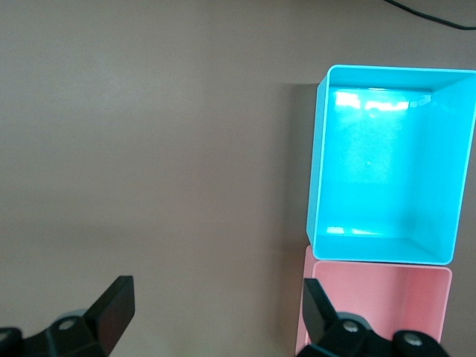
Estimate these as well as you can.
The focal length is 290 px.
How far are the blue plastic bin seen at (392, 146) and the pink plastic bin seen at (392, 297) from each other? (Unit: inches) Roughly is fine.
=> 13 inches
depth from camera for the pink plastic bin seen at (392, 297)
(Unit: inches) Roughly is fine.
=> 24 inches
